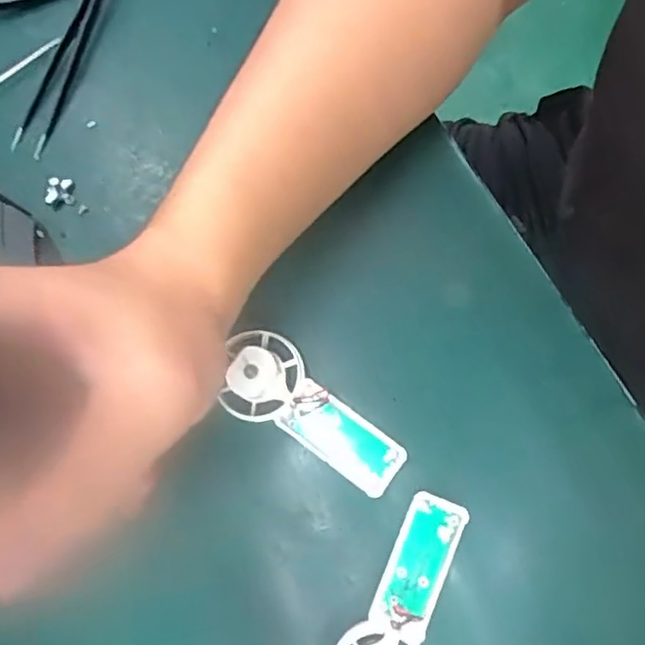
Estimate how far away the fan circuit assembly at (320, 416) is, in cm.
28.7
